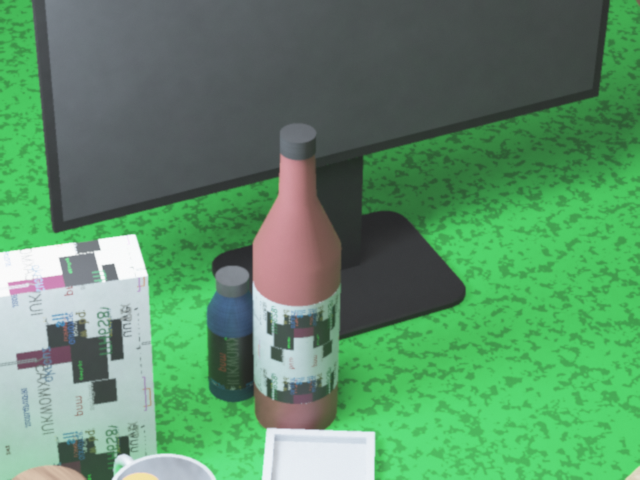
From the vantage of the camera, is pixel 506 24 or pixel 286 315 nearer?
pixel 286 315

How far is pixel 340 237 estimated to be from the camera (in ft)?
5.945

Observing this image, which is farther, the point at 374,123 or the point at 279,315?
the point at 374,123

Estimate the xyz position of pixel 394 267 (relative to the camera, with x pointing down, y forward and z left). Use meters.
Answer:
(0.028, 1.842, -0.075)

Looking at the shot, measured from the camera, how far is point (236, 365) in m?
1.662

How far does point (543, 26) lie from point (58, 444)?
614 millimetres

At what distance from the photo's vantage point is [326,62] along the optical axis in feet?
5.486

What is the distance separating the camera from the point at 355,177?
1.778 m

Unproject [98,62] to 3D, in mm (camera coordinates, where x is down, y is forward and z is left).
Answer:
(-152, 1564, 189)

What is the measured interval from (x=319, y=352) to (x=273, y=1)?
31.1 centimetres

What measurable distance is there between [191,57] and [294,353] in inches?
10.79

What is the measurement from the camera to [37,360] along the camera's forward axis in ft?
4.930

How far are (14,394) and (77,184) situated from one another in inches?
8.29

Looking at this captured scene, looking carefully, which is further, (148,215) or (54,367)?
(148,215)

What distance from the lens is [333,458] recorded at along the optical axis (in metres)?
1.624

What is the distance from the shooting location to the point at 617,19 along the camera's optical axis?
228.2 cm

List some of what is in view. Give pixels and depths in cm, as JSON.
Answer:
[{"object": "monitor", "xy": [274, 66], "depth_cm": 164.9}]

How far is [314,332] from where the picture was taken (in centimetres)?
158.3
